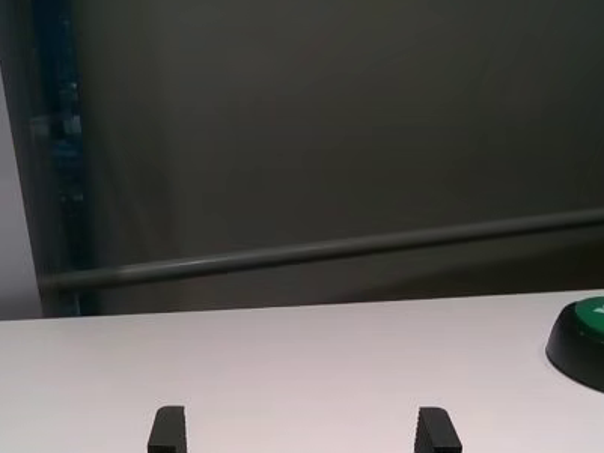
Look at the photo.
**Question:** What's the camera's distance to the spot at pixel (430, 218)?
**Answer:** ~39.2 inches

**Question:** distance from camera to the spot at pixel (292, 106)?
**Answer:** ~34.5 inches

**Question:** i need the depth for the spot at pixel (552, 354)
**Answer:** ~15.2 inches

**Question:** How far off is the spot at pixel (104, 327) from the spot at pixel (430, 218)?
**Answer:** ~26.3 inches

